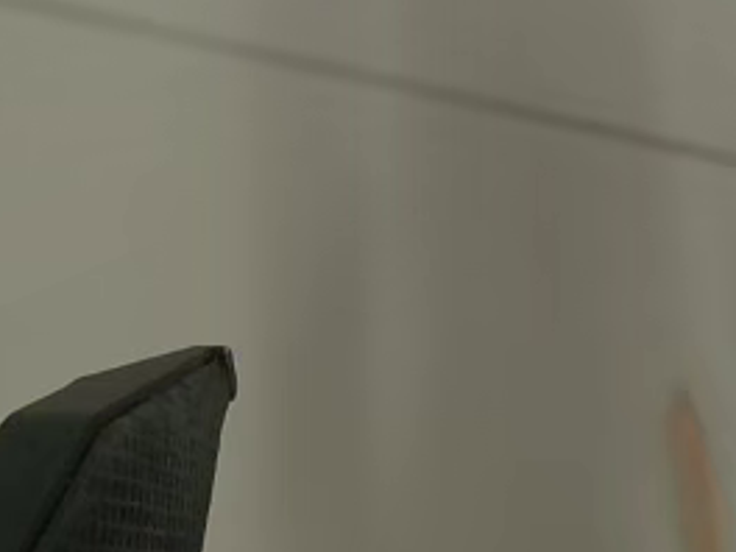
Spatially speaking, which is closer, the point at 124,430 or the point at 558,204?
the point at 124,430

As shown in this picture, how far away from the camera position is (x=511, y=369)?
219mm

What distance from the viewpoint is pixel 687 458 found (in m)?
0.22

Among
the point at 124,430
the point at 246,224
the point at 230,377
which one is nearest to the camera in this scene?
the point at 124,430

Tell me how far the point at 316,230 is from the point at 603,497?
78 mm

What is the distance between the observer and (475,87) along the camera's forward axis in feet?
0.78

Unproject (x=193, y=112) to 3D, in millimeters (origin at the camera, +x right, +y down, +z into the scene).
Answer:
(-34, -32, 225)

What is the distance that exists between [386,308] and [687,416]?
66 millimetres

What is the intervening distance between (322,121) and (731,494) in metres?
0.11

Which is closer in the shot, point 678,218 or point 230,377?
point 230,377

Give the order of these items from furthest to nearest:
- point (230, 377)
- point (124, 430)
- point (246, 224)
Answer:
point (246, 224), point (230, 377), point (124, 430)

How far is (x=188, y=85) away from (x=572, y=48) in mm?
84

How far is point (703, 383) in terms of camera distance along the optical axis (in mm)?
226

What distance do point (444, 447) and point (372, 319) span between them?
0.094ft

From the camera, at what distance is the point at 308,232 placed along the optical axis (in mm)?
221

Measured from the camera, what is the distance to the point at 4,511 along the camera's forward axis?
0.231ft

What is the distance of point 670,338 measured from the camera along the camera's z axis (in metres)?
0.23

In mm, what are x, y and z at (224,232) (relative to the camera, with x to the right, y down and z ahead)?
(-27, -8, 219)

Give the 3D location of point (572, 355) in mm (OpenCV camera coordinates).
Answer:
(42, 16, 222)

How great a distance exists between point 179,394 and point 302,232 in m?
0.13

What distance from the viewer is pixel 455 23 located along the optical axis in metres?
0.24

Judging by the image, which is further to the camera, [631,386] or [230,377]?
[631,386]

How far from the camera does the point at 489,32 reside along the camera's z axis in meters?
0.24
